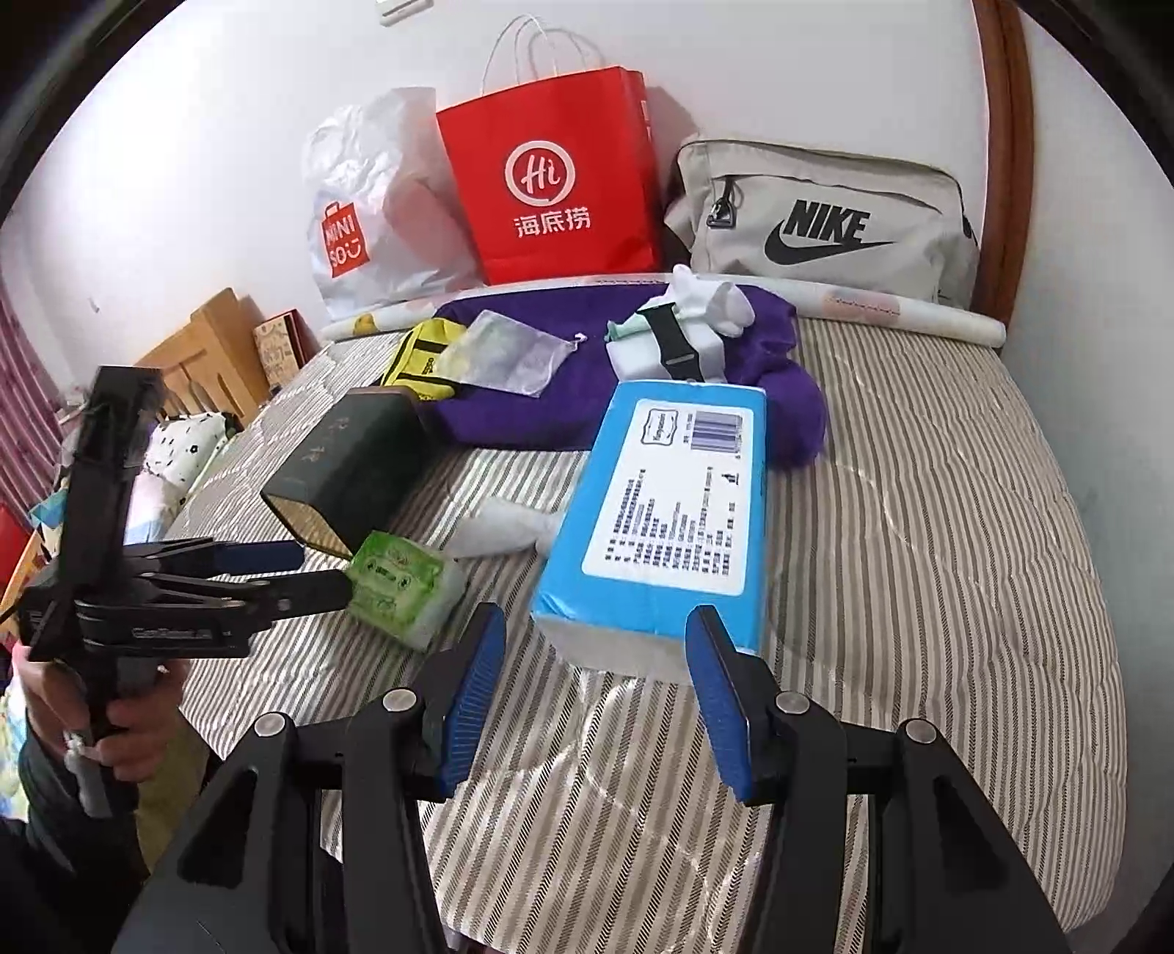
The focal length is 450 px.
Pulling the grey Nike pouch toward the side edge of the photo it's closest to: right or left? Right
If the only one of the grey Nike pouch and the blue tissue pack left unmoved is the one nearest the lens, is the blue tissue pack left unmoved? Yes
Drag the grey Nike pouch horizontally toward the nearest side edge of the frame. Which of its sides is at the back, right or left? Left
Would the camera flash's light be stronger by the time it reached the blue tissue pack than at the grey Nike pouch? Yes
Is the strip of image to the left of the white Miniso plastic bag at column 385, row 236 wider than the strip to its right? No
